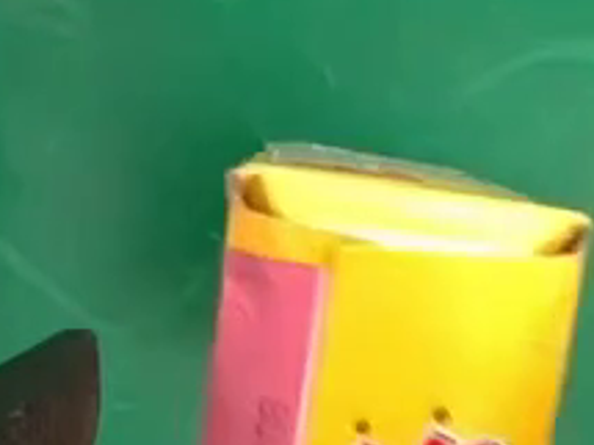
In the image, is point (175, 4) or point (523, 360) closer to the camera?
point (523, 360)

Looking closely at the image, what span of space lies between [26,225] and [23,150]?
0.060 feet

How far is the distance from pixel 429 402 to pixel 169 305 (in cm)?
13.2

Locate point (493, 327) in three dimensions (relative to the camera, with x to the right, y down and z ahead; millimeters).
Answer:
(22, 12, 98)

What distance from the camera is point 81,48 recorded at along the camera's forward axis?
216 millimetres

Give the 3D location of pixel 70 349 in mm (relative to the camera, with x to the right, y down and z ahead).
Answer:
(-24, 14, 97)

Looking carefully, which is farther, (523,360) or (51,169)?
(51,169)

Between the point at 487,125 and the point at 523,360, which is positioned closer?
the point at 523,360

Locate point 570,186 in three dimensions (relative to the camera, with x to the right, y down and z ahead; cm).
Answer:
(6.5, -0.9, 21.4)

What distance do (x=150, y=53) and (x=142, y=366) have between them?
7.7 centimetres

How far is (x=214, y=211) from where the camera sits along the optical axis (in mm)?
219

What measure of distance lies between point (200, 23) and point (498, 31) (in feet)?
0.232

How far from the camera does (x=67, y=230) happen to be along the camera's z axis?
221 millimetres

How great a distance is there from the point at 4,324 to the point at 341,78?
0.339 ft

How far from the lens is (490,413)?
100 mm

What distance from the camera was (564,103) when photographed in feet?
0.695

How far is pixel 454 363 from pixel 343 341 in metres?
0.012

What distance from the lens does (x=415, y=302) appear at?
0.319 feet

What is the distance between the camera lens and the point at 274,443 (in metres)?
0.100

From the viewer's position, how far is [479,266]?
9.7 centimetres

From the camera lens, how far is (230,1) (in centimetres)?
21.4
